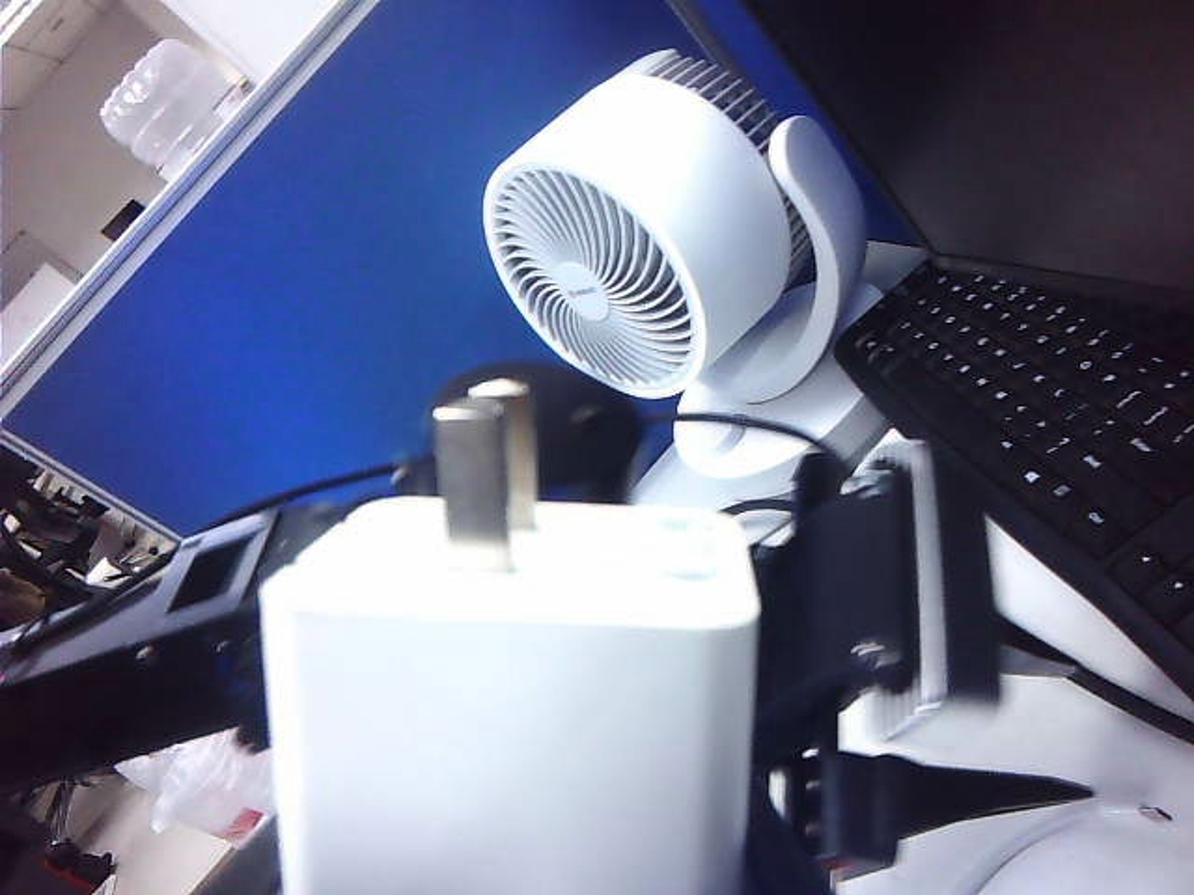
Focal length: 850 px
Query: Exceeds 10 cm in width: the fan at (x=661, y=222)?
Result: yes
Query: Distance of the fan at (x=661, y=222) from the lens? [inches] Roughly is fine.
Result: Depth: 19 in.
